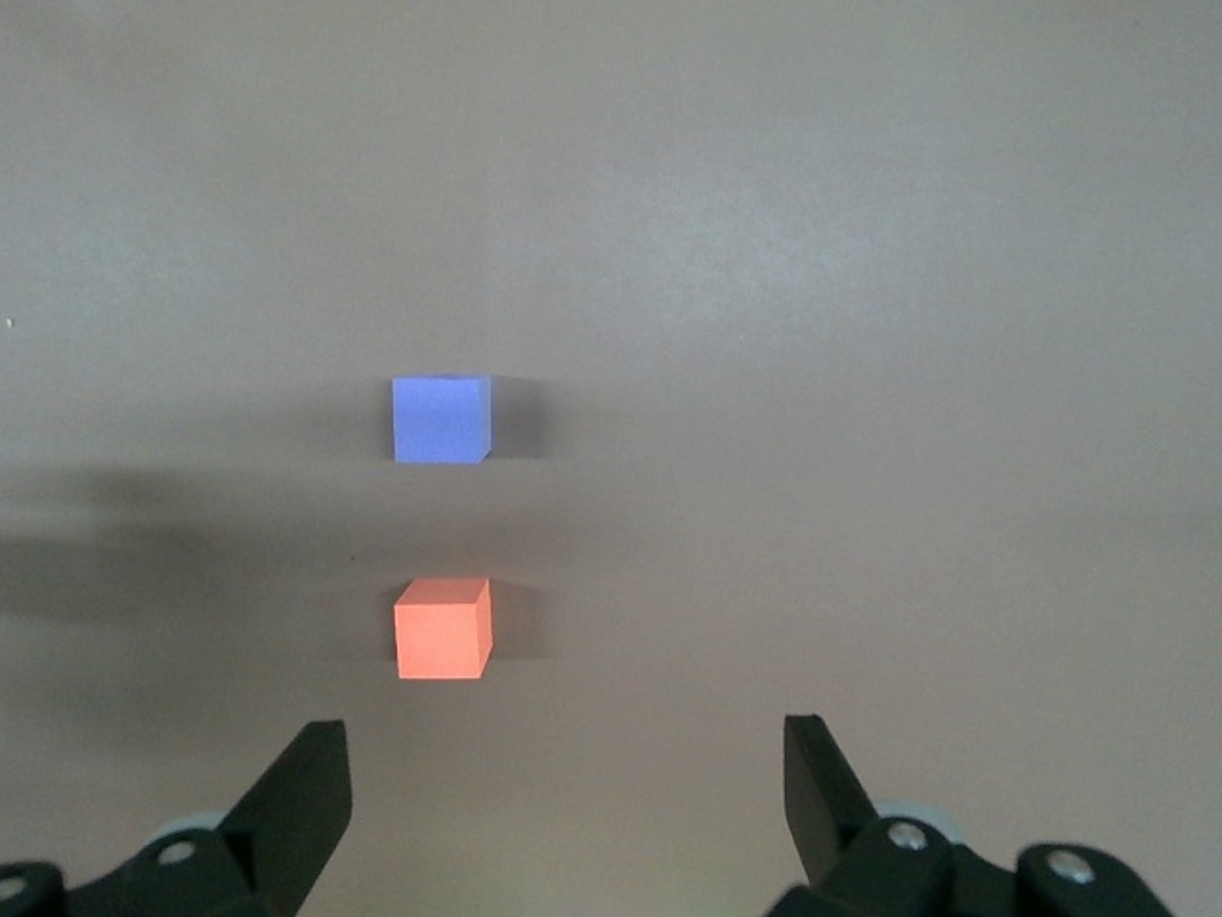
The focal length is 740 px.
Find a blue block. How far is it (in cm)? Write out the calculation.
Location: (443, 411)
Edges: (442, 377), (442, 463)
Apparent size = 463 - 377 = 86 px
Real size ≈ 6.1 cm
Distance from the camera = focal length · real size / apparent size = 740 · 6.1 / 86 = 52.5 cm
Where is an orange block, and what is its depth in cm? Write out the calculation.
Location: (443, 616)
Edges: (443, 579), (443, 677)
Apparent size = 677 - 579 = 98 px
Real size ≈ 7.6 cm
Distance from the camera = focal length · real size / apparent size = 740 · 7.6 / 98 = 57.4 cm
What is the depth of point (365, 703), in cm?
63.0
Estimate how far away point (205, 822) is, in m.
0.65
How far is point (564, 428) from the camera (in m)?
0.58
